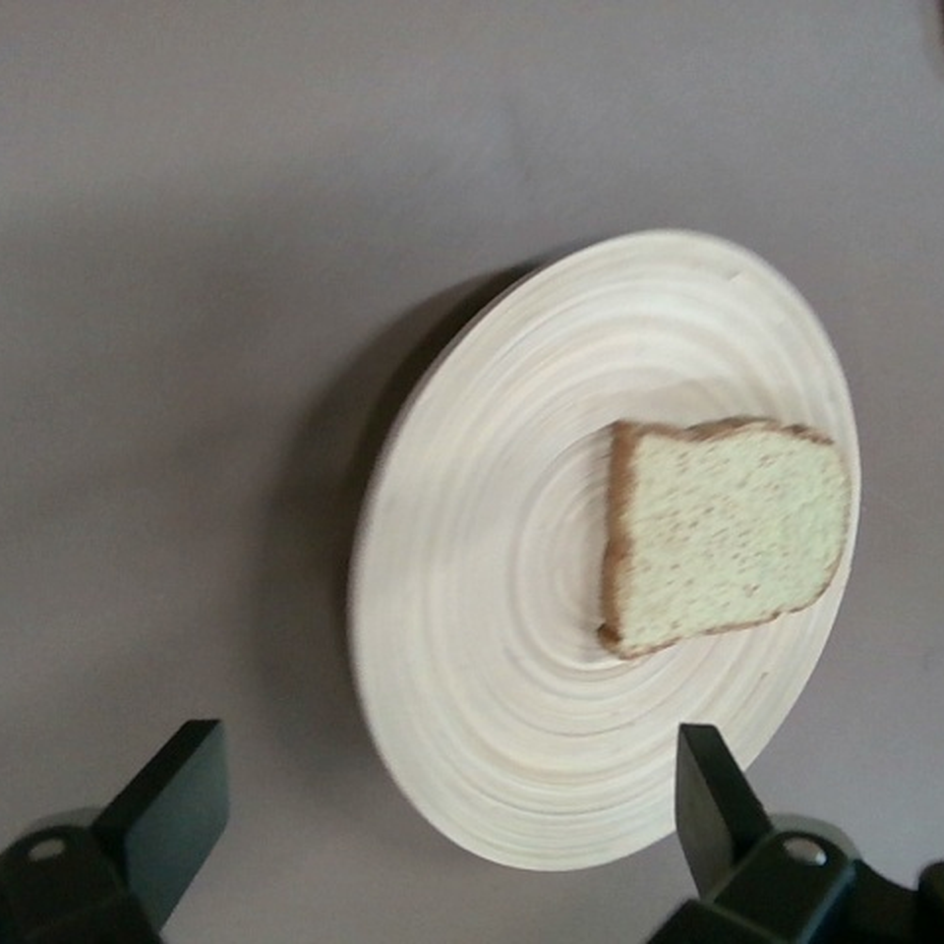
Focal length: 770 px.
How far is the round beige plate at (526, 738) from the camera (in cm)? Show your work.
Physical span ≈ 29.8 cm
Edge pixels: (494, 860), (712, 238)
Apparent span = √((712 - 494)² + (860 - 238)²) = 659 px
Depth = focal length · physical span / apparent span = 770 · 29.8 / 659 = 34.8 cm
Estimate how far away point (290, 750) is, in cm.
32.4
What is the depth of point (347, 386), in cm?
30.8
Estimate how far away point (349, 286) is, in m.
0.30
